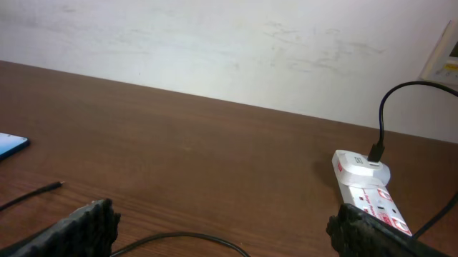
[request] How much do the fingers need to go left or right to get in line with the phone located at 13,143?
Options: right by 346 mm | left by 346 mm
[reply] left by 346 mm
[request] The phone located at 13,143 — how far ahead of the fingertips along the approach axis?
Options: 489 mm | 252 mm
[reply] 252 mm
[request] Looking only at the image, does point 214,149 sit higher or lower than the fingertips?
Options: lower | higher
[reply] higher
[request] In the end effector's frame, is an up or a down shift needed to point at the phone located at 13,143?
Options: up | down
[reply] down
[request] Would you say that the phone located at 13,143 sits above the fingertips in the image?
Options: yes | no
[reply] yes
